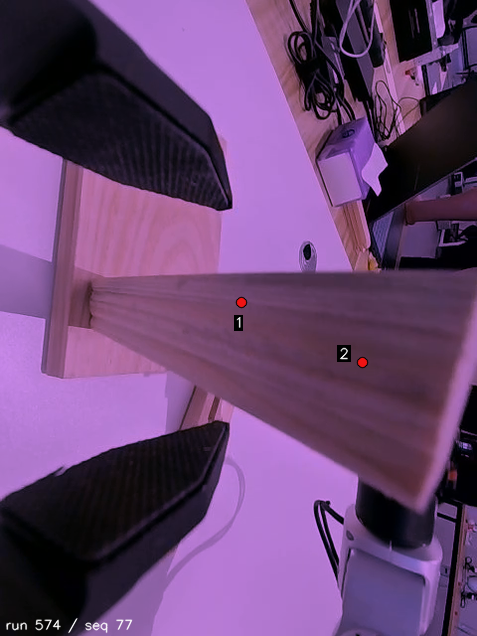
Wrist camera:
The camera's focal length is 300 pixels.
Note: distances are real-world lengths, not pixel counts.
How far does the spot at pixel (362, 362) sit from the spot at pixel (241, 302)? Approx. 3.9 cm.
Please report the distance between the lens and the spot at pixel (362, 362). Approx. 6.3 cm.
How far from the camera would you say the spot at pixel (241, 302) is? Approx. 9.1 cm.
